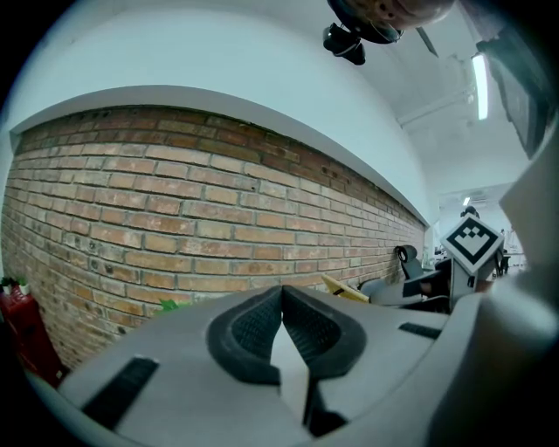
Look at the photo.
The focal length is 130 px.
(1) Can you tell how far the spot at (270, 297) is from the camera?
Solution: Roughly 0.090 metres.
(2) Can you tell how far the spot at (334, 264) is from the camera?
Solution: Roughly 0.599 metres.
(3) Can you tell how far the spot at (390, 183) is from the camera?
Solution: Roughly 0.699 metres.
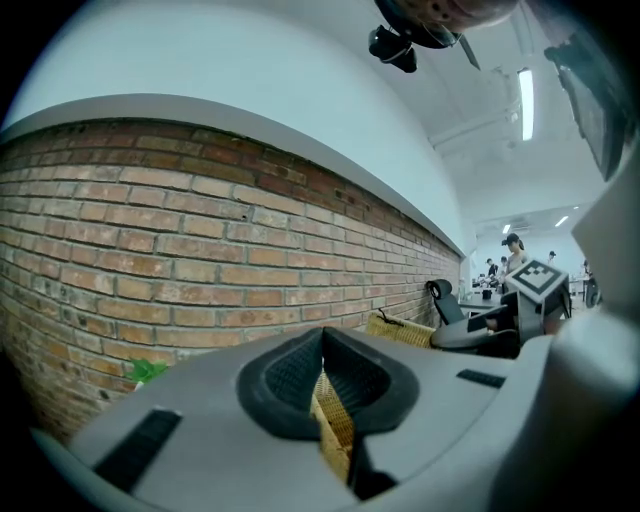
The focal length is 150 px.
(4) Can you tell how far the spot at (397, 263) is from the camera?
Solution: Roughly 0.812 metres.
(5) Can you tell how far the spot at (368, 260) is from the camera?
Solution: Roughly 0.664 metres.
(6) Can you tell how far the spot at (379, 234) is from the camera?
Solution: Roughly 0.732 metres.
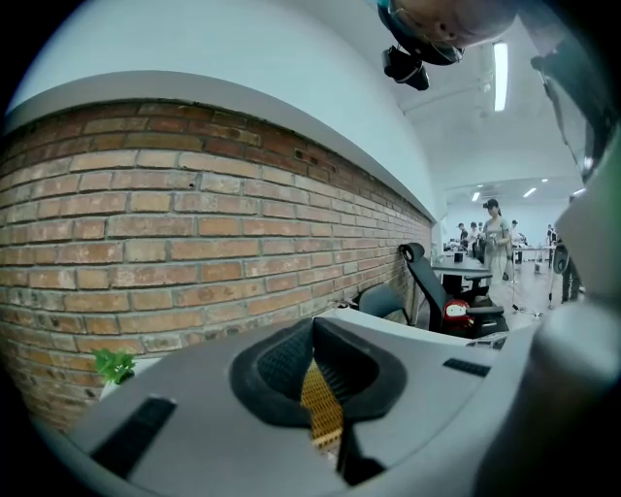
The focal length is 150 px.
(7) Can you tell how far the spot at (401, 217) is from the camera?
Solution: Roughly 1.164 metres.
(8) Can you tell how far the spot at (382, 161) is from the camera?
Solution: Roughly 0.648 metres.
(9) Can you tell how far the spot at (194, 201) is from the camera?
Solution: Roughly 0.299 metres.
